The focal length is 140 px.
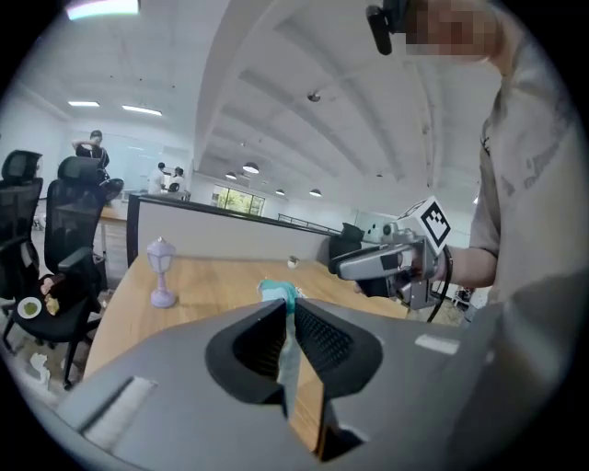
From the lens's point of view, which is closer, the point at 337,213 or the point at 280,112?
the point at 280,112

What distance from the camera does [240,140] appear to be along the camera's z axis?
15.564 feet

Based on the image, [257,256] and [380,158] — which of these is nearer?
[257,256]

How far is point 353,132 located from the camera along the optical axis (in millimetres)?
3246

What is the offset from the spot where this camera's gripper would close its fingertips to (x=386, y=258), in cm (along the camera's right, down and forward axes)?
(11.2, -2.2, 4.3)

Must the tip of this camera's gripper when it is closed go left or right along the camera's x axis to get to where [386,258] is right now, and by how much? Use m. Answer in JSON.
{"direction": "right", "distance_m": 0.112}

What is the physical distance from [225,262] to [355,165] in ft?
18.698

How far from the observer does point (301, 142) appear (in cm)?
447.6

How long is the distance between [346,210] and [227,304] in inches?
270.21

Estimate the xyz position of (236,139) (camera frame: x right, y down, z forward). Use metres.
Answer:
(-2.139, -3.739, 4.704)

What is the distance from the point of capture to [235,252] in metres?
0.785

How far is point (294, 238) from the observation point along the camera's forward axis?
1042mm

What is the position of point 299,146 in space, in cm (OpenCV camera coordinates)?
(33.4, -327.9, 475.3)

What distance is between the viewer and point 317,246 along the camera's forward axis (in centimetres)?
124.1

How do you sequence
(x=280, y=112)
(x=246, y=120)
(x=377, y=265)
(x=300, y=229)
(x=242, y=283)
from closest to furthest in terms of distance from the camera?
(x=377, y=265)
(x=242, y=283)
(x=300, y=229)
(x=280, y=112)
(x=246, y=120)

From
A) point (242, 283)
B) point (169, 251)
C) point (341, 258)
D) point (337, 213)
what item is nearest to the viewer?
point (341, 258)

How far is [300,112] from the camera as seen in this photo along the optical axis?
2.967m

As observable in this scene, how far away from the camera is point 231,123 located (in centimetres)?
376.7

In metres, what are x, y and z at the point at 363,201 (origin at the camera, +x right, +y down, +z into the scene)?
(3.295, -1.445, 5.733)

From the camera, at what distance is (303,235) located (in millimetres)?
1098

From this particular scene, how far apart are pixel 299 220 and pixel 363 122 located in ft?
16.115

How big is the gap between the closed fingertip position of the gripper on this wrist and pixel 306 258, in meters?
1.093

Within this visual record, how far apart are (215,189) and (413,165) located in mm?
7589

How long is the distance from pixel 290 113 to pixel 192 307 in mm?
4527

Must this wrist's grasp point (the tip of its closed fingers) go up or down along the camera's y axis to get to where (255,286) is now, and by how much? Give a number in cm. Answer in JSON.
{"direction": "down", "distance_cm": 17.9}

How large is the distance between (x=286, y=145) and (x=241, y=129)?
5.668 feet

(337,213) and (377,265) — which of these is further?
(337,213)
